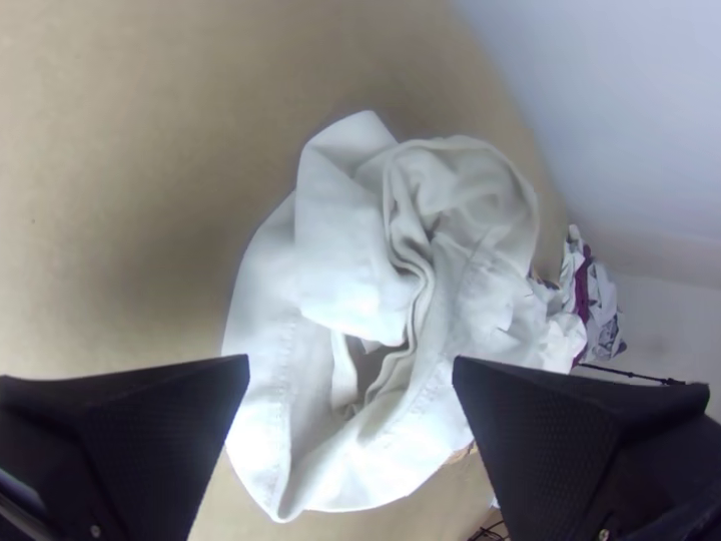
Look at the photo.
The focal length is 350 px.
Query: The point at column 506, row 97 — depth (cm)? Answer in JSON.
Result: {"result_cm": 34.1}
Query: The point at column 207, row 48 — depth (cm)? Answer in JSON.
Result: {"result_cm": 10.2}
Query: The point at column 532, row 482 — depth (cm)? Answer in JSON.
Result: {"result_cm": 6.1}
Query: The point at column 533, row 472 — depth (cm)? Answer in JSON.
Result: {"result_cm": 6.1}
Query: The point at column 151, row 155 — depth (cm)? Answer in JSON.
Result: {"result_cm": 9.6}
